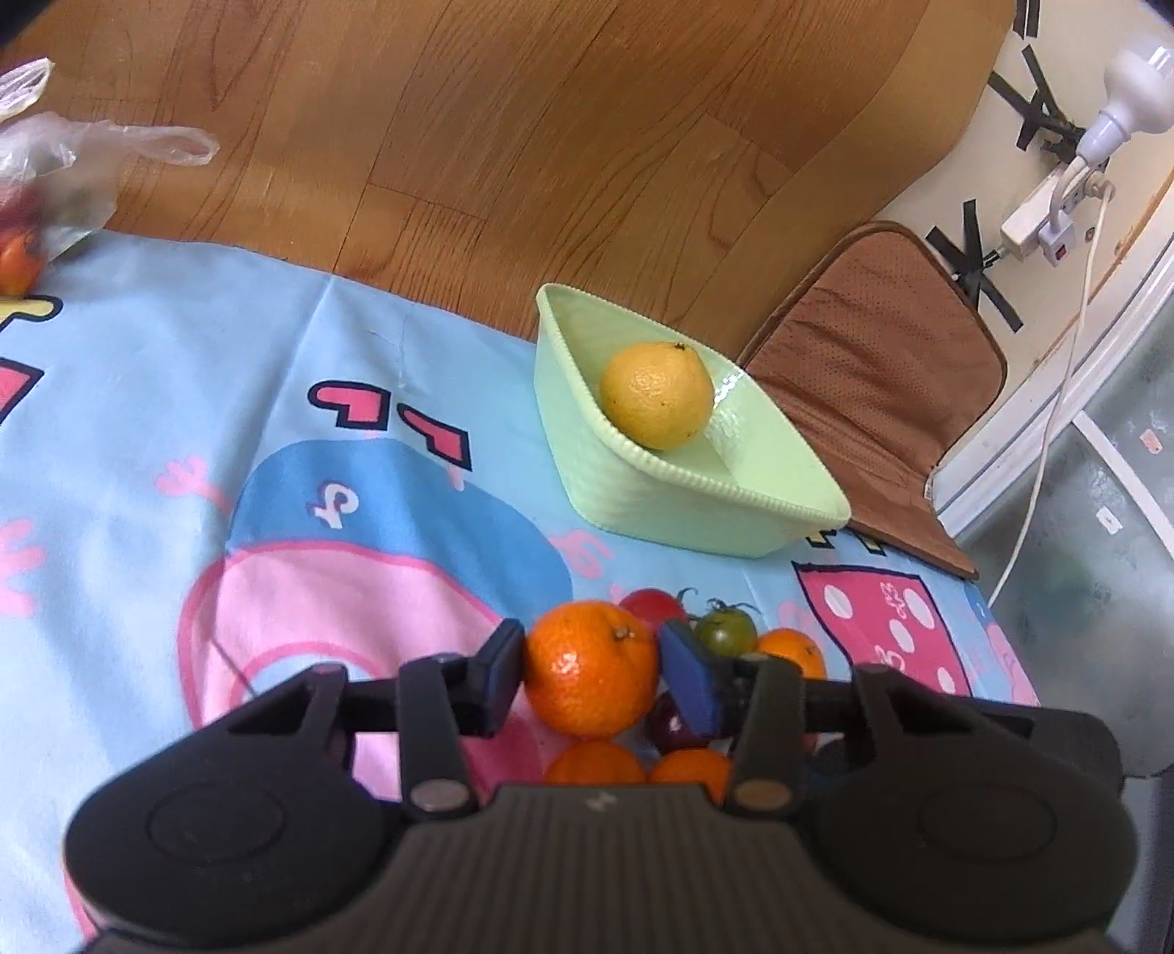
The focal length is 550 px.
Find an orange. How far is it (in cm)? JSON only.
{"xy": [592, 680], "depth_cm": 13.3}
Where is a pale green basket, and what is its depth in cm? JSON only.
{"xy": [735, 508], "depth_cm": 23.1}
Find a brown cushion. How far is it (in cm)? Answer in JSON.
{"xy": [882, 383], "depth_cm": 49.2}
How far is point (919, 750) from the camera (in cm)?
6.1
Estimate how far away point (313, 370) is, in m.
0.217
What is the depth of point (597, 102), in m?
0.276
